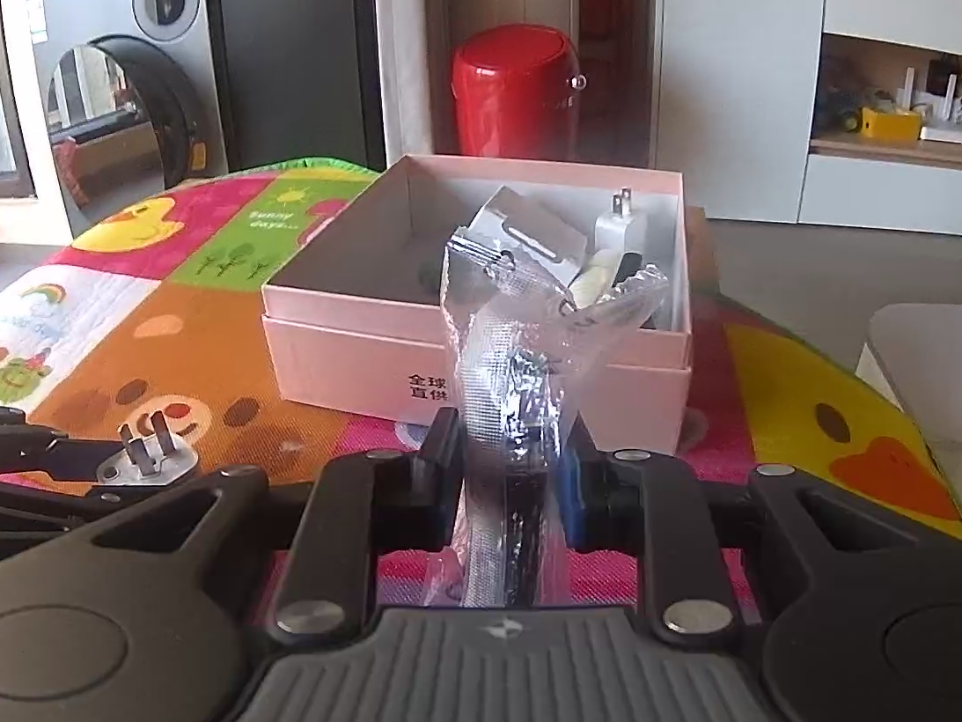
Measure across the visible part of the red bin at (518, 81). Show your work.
Physical span ≈ 24.4 cm
Opposite edges: (452, 88), (577, 93)
Apparent span = √((577 − 452)² + (93 − 88)²) = 125 px
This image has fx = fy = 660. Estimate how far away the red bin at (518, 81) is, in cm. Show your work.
Depth = focal length × physical span / apparent span = 660 × 24.4 / 125 = 128.8 cm
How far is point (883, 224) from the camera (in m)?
1.694
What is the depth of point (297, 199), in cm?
55.9
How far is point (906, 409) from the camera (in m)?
0.484
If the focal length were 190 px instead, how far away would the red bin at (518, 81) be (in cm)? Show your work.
Depth = focal length × physical span / apparent span = 190 × 24.4 / 125 = 37.1 cm
